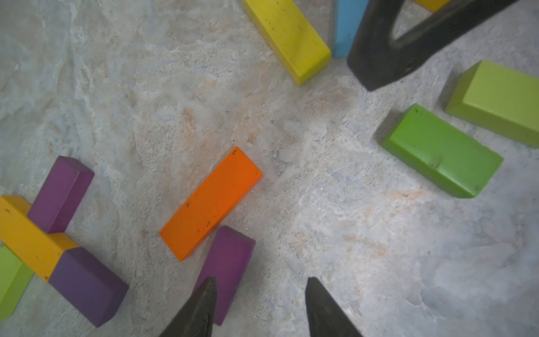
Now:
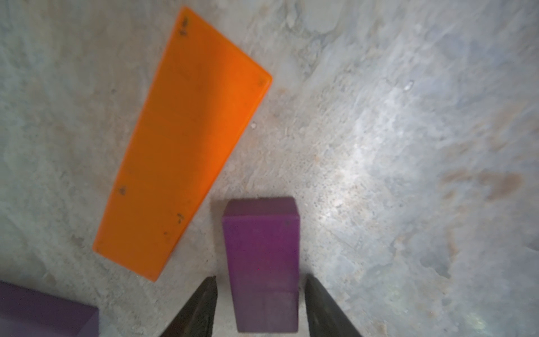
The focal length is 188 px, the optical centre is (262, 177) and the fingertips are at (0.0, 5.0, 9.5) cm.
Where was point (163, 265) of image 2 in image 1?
[190, 250]
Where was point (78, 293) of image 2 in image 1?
[124, 271]
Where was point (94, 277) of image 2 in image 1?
[140, 260]
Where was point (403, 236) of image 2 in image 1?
[327, 272]
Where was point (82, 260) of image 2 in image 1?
[140, 246]
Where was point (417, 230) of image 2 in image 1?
[335, 270]
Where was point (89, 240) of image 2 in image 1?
[151, 233]
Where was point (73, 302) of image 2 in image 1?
[117, 277]
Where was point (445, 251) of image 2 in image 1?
[354, 291]
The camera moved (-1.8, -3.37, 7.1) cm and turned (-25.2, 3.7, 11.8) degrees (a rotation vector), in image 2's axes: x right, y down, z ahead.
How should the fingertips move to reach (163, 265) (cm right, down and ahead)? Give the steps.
Same point in image 1: (190, 250)
Lens distortion: small
Without the rotation = (190, 250) rotated by (25.2, -3.7, -11.8) degrees = (190, 179)
Parallax in y = 179 - 265 = -86 px
Pixels from centre = 179 - 177 = 2 px
Depth = (focal length * move down - pixels from centre * move ahead) / parallax = (188 * (-3.37) - 2 * 7.1) / (-86) = (-633.56 - 14.2) / (-86) = -647.76 / (-86) = 7.5 cm
Right of the camera ≈ -3.9 cm
Down from the camera ≈ 3.3 cm
Offset = (right, down, depth) - fingertips = (-3.9, 3.3, 7.5) - (0.0, 5.0, 9.5) = (-3.9, -1.7, -2.0) cm
Would the fingertips close on that exact spot? no
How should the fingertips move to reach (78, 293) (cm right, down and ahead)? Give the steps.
Same point in image 1: (124, 271)
Lens distortion: small
Without the rotation = (124, 271) rotated by (25.2, -3.7, -11.8) degrees = (137, 208)
Parallax in y = 208 - 293 = -85 px
Pixels from centre = 208 - 177 = 31 px
Depth = (focal length * move down - pixels from centre * move ahead) / parallax = (188 * (-3.37) - 31 * 7.1) / (-85) = (-633.56 - 220.1) / (-85) = -853.66 / (-85) = 10.0 cm
Right of the camera ≈ -9.8 cm
Down from the camera ≈ 5.8 cm
Offset = (right, down, depth) - fingertips = (-9.8, 5.8, 10.0) - (0.0, 5.0, 9.5) = (-9.8, 0.8, 0.5) cm
Would the fingertips close on that exact spot? no
